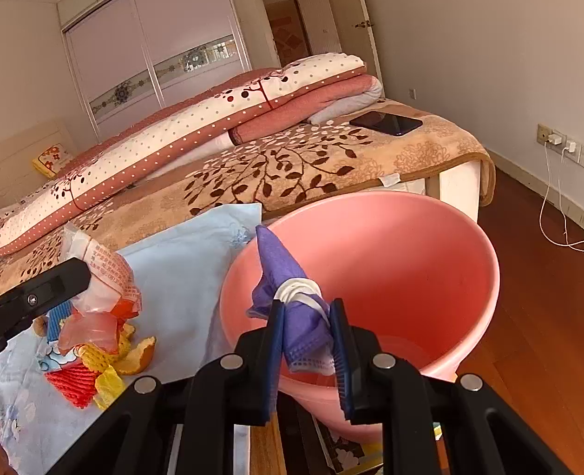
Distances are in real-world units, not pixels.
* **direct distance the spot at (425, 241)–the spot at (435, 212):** 3.5 centimetres
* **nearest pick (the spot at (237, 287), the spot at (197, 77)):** the spot at (237, 287)
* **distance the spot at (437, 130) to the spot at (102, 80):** 302.1 centimetres
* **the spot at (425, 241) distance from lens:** 26.6 centimetres
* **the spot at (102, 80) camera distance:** 205.6 centimetres
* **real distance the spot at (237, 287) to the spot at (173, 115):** 58.9 centimetres
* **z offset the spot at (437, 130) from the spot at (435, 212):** 18.9 centimetres
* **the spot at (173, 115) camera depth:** 63.6 centimetres
